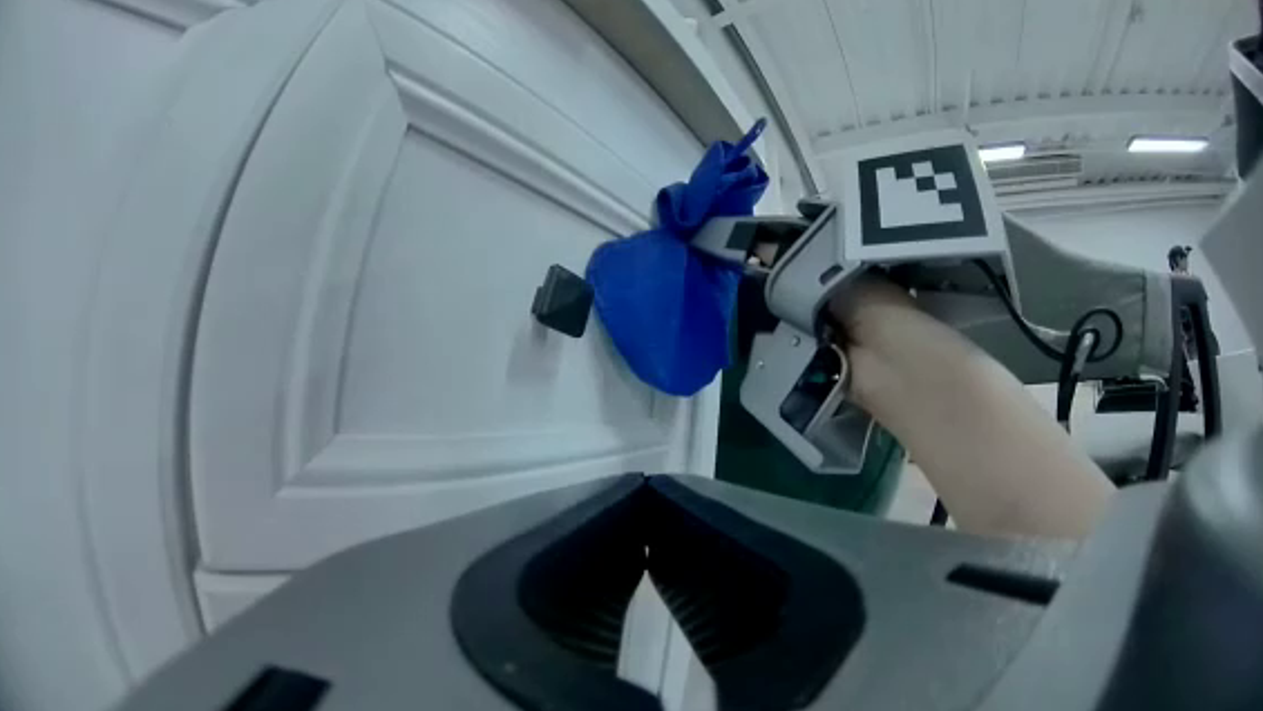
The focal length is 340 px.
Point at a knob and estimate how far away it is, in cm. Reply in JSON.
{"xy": [559, 302], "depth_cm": 15.5}
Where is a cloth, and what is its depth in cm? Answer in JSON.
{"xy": [673, 285], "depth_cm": 21.9}
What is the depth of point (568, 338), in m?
0.182
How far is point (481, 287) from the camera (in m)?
0.141
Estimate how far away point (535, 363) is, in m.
0.164
